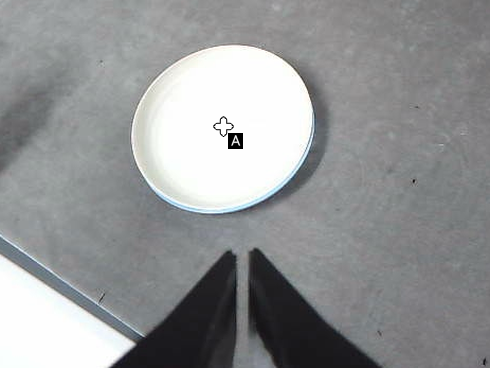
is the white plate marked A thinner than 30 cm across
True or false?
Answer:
True
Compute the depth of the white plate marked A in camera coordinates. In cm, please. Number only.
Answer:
53.8
